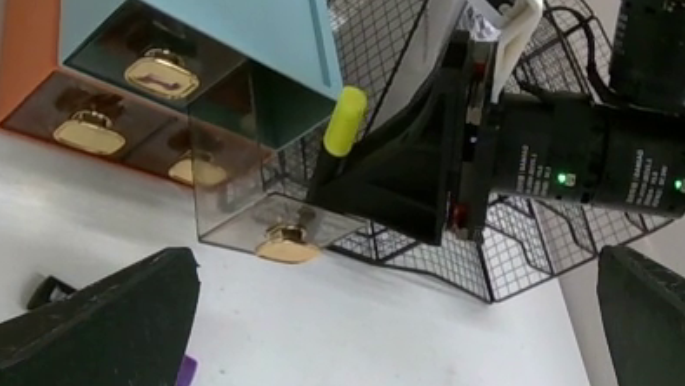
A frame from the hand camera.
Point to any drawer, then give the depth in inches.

(268, 221), 15.6 inches

